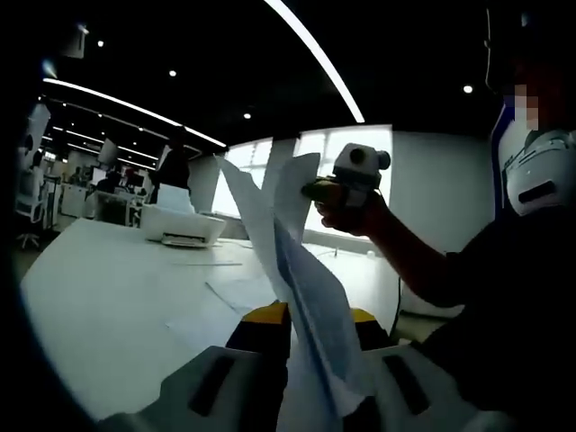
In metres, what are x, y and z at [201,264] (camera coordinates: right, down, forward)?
(-0.346, 0.159, 0.560)

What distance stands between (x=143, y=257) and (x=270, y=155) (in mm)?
3619

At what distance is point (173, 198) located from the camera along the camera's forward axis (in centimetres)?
92.3

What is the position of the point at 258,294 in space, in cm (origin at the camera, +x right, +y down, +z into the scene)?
(-11.1, 19.2, 43.4)

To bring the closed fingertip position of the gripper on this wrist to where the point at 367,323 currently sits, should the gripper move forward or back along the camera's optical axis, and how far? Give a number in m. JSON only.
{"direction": "back", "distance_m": 0.046}

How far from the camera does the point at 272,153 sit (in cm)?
372.1

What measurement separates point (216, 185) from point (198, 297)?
4.94m

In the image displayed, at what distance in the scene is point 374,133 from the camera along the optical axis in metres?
2.72

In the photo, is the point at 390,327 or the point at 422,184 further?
the point at 422,184

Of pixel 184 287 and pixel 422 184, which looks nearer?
pixel 184 287

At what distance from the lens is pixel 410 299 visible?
6.911 feet

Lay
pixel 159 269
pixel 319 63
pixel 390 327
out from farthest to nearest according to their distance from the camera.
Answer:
pixel 319 63, pixel 159 269, pixel 390 327

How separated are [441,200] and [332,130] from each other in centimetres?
215.7

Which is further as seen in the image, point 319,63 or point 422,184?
point 422,184

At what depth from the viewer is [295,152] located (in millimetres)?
3430

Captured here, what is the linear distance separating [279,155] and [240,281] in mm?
3423

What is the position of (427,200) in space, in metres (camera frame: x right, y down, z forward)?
(1.666, -0.227, 2.172)

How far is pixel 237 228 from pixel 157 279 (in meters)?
2.15

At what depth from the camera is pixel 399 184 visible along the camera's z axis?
2422 mm

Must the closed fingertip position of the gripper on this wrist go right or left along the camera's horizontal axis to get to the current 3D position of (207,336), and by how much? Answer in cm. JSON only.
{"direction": "left", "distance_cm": 13.9}

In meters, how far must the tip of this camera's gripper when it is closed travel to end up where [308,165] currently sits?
0.11

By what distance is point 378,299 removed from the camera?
1.728ft

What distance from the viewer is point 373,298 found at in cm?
53.0

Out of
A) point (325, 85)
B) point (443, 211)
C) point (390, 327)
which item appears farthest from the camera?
point (325, 85)

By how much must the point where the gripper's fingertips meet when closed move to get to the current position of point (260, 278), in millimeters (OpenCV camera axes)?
(-136, 146, 451)

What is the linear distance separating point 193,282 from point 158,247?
0.37m

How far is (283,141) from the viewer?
11.852 feet
